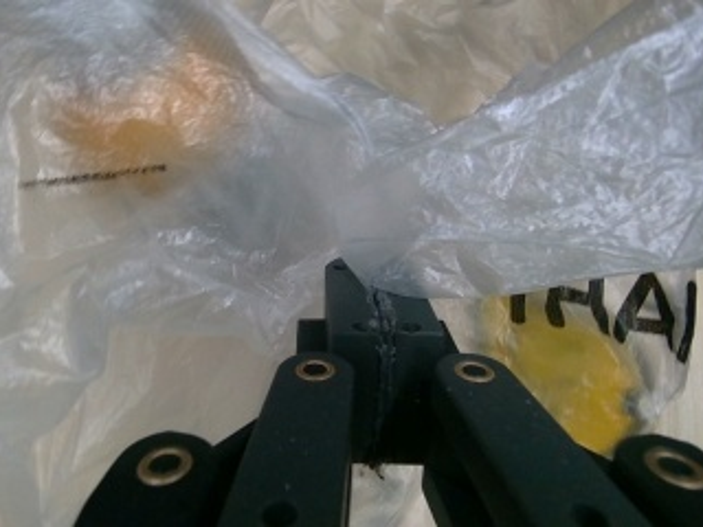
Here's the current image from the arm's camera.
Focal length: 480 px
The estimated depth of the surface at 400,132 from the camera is 5.9 in.
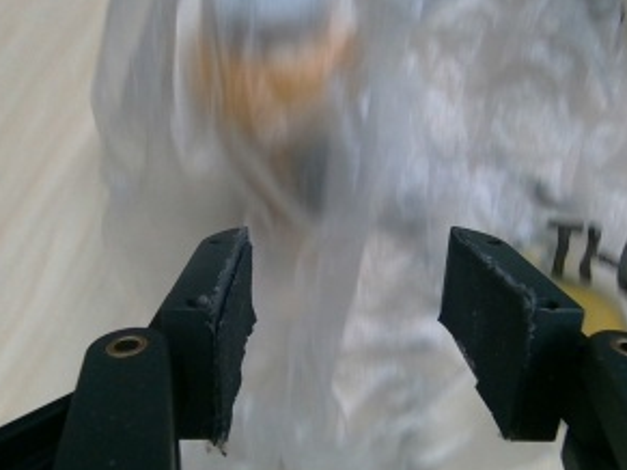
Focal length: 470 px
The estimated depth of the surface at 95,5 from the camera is 13.3 in.
